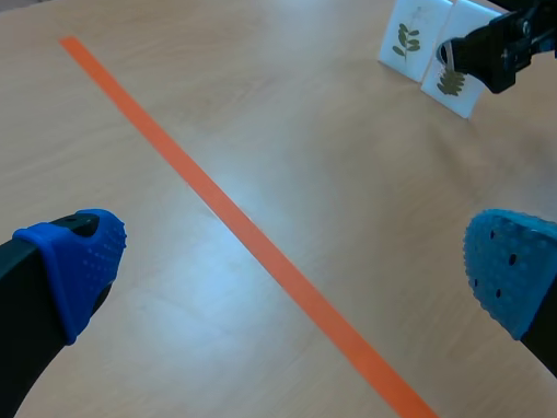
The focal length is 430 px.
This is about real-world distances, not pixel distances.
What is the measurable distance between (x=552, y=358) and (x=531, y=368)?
0.267 metres

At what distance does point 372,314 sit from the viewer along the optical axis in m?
0.320

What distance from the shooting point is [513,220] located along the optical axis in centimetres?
9.4

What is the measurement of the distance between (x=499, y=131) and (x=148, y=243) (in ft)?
1.269

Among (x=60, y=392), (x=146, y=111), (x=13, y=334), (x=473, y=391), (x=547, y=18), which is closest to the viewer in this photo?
(x=13, y=334)

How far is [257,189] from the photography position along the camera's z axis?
38.1 cm

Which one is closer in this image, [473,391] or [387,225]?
[473,391]

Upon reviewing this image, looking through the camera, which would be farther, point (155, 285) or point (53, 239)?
point (155, 285)

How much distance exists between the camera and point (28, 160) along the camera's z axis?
0.370 metres

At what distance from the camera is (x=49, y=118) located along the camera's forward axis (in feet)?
1.328

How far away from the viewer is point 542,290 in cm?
8.8

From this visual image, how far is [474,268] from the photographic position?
10.8 cm

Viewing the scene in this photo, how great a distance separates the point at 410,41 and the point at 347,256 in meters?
0.297

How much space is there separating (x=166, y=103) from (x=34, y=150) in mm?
134

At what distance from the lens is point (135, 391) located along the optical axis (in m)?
0.267

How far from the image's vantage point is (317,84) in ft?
1.601

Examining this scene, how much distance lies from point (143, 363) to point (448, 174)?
0.321m

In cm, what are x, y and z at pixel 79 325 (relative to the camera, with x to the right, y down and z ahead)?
(-4.4, 2.6, 9.3)

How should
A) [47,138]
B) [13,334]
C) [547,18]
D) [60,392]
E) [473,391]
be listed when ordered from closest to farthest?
1. [13,334]
2. [60,392]
3. [473,391]
4. [547,18]
5. [47,138]

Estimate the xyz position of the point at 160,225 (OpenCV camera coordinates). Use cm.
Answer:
(-9.6, 1.4, 34.5)

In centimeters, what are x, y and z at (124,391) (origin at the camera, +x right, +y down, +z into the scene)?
(-9.7, 11.5, 26.6)

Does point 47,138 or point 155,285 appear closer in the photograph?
point 155,285

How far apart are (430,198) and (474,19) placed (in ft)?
0.635
